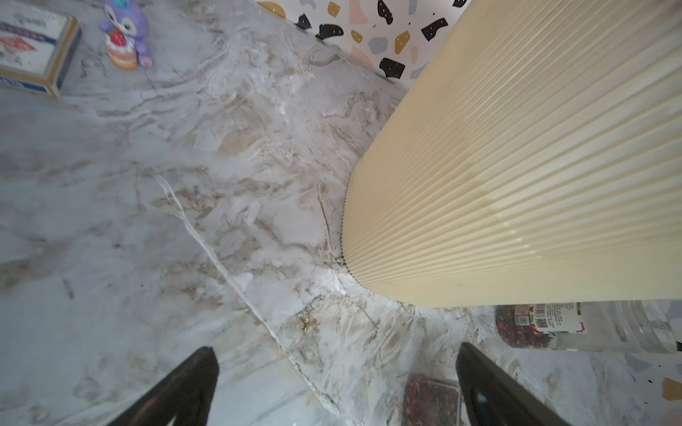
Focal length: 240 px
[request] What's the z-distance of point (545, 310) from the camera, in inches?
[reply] 13.5 inches
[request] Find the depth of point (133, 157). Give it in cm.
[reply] 24.5 centimetres
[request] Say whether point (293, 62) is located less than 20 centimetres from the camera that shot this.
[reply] No
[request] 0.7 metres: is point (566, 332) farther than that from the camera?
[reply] No
